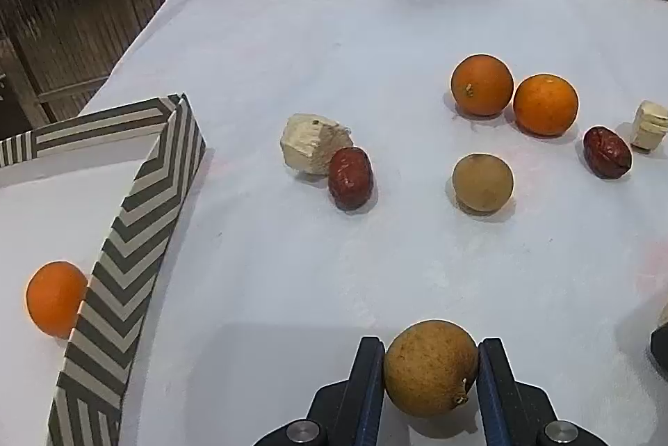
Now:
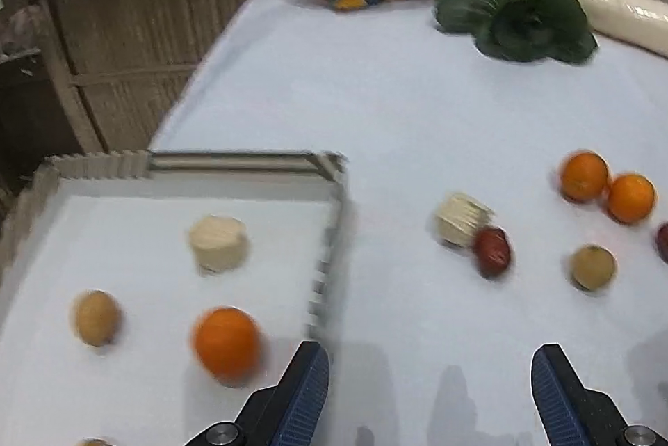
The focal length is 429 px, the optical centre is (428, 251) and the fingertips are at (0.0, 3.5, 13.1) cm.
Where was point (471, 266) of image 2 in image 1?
[325, 197]
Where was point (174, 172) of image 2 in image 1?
[54, 147]
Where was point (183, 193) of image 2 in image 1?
[63, 168]
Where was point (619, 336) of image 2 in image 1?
[521, 272]
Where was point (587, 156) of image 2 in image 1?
[479, 58]
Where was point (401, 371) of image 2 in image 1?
[222, 326]
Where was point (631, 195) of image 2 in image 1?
[539, 96]
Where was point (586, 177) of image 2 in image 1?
[474, 80]
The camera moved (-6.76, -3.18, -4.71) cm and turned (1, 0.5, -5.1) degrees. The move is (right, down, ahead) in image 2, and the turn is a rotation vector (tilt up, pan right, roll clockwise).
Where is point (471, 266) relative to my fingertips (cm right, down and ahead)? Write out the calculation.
In image 1: (325, 197)
Lens distortion: small
Without the rotation = (325, 197) rotated by (-1, -0.5, 5.1) degrees = (326, 195)
Parallax in x = 326 - 471 = -145 px
Pixels from centre = 326 - 428 = -102 px
Depth = (focal length · move right - pixels from centre · move ahead) / parallax = (429 · (-6.76) - (-102) · (-4.71)) / (-145) = (-2900.04 - 480.42) / (-145) = -3380.46 / (-145) = 23.3 cm
Right of the camera = (x - centre x) · depth / focal length = (471 - 428) · 23.3 / 429 = 2.3 cm
Down from the camera = (y - centre y) · depth / focal length = (266 - 251) · 23.3 / 429 = 0.8 cm
From the fingertips = (right, down, depth) - fingertips = (2.3, 0.8, 23.3) - (0.0, 3.5, 13.1) = (2.3, -2.7, 10.2) cm
If I closed now, would that point be between the fingertips? no
